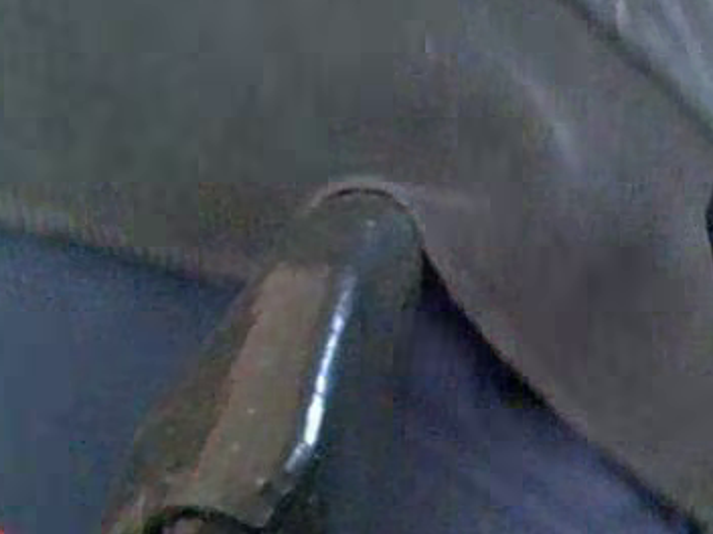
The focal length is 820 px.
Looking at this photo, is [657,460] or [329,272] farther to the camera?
[657,460]

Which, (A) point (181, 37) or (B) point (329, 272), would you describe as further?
(A) point (181, 37)

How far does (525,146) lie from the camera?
0.11 meters

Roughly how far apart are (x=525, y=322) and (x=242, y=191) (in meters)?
0.04

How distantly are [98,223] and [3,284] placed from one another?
0.01m

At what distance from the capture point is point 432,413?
11.0 centimetres

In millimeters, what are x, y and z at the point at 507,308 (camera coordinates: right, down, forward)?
(20, 6, 109)

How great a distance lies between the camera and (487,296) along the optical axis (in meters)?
0.11

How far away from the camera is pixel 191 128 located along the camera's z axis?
10.6 centimetres

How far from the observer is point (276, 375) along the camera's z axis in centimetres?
6.5

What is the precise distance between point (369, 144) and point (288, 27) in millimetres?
18

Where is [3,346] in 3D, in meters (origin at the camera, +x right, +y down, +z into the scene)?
(-0.043, 0.010, 0.106)

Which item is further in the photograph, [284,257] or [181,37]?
[181,37]

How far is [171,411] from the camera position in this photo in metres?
0.07

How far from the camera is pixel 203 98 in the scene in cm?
10.7

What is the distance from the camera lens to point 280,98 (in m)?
0.11

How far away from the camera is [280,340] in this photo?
6.7 centimetres

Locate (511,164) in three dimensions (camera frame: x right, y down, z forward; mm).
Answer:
(21, -14, 112)

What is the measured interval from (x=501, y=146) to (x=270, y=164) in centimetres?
3.1

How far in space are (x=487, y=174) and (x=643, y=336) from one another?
3.5 centimetres

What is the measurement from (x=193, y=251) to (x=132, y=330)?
0.48 inches
